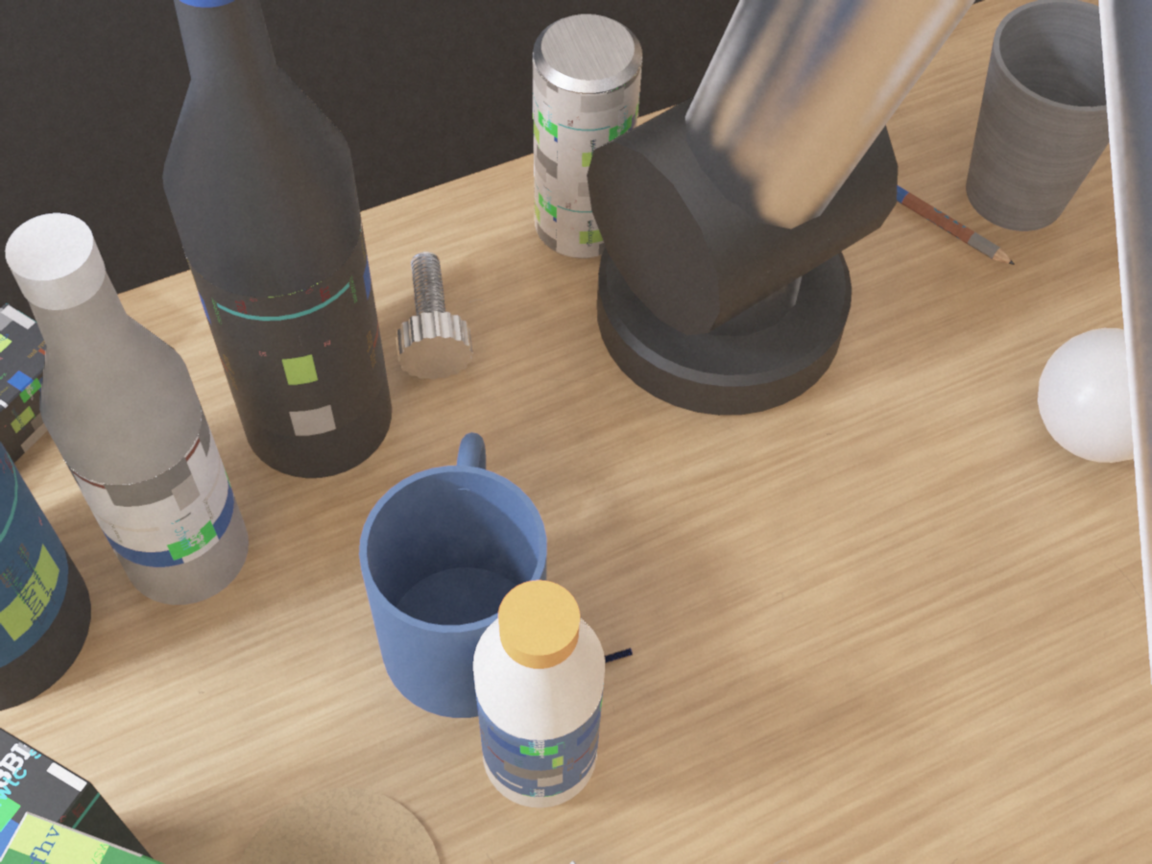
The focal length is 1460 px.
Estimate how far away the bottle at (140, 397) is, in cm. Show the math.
Physical span ~ 5.8 cm
Opposite edges: (55, 443), (188, 372)
Apparent span = sqrt((188 - 55)**2 + (443 - 372)**2) = 151 px
Distance = focal length * physical span / apparent span = 1460 * 5.8 / 151 = 56.1 cm
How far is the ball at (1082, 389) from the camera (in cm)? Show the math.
Physical span ~ 6.1 cm
Opposite edges: (1078, 335), (1088, 459)
Apparent span = sqrt((1088 - 1078)**2 + (459 - 335)**2) = 124 px
Distance = focal length * physical span / apparent span = 1460 * 6.1 / 124 = 71.8 cm
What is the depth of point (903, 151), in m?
0.854
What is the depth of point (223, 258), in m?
0.585
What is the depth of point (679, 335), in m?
0.738
